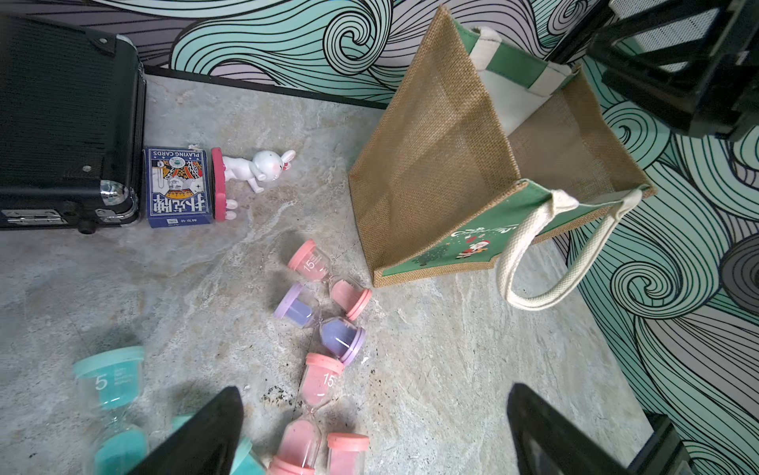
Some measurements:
With the gripper opened to 610 mm, will the canvas bag fit between the fingers? True or false?

true

The white rabbit near (267,165) or the canvas bag: which one is nearer the camera?

the canvas bag

Tell me the distance from the viewpoint to the white handle. I need it in mm.

209 mm

